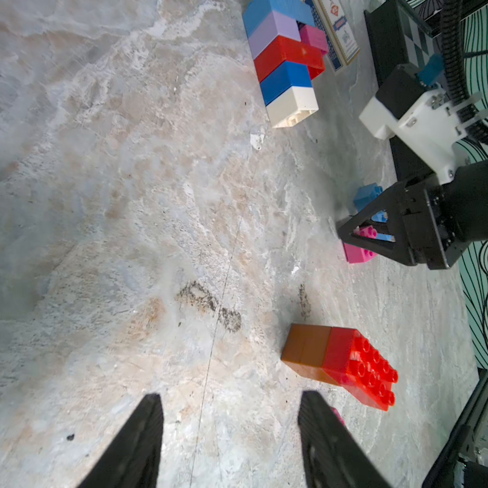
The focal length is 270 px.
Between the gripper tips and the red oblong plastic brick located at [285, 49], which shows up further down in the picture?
The gripper tips.
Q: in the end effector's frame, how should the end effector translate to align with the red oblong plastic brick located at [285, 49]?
Right 0.047 metres and up 0.124 metres.
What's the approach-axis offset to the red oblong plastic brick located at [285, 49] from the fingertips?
0.216 metres.
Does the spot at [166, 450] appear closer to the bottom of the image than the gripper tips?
Yes.
